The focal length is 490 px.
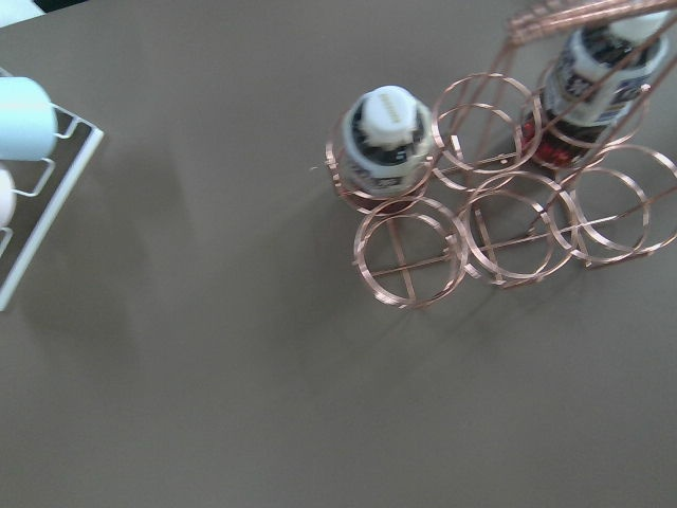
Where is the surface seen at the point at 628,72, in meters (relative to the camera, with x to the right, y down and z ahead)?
(0.206, -0.131, 0.349)

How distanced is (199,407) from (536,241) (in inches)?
15.31

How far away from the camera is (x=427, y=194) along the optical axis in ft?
1.700

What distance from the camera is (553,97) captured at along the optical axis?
411mm

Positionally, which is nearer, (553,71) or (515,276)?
(553,71)

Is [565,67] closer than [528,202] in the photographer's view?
Yes

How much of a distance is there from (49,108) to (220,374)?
295mm

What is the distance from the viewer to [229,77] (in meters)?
0.557

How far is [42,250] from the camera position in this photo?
1.822 ft

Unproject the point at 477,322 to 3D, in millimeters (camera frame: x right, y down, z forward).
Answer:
(140, 66, 497)

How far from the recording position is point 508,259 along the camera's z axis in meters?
0.501

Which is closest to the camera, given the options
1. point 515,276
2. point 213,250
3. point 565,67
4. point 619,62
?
point 619,62

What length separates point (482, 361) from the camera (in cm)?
49.2

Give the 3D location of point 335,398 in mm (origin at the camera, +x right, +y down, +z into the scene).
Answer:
(-3, 145, 502)

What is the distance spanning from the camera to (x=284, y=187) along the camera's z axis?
0.535m

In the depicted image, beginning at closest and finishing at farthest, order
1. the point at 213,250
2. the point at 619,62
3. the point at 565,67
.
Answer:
the point at 619,62, the point at 565,67, the point at 213,250

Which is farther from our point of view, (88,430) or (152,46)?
(152,46)

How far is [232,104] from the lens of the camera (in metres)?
0.552

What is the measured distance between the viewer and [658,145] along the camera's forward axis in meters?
0.500

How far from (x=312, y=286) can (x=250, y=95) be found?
22.6 cm

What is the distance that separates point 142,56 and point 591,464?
2.122 feet

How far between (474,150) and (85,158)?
1.417 feet

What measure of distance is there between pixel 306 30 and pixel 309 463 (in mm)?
468
